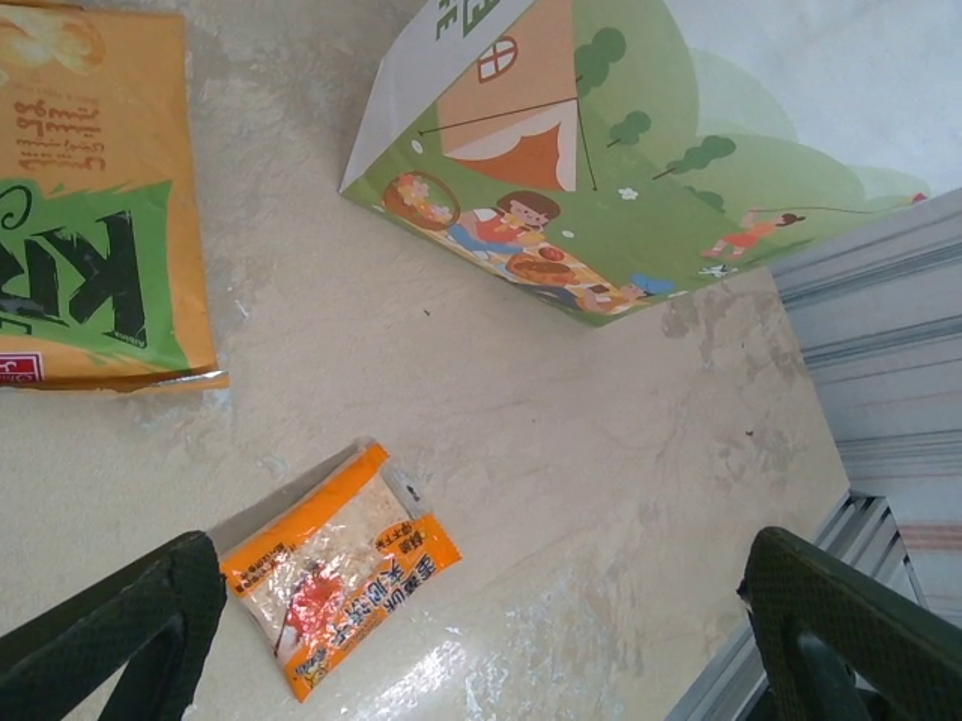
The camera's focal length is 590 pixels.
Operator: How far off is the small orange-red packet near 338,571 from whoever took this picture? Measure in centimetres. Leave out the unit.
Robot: 27.2
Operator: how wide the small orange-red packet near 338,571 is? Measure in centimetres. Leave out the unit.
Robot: 9.8
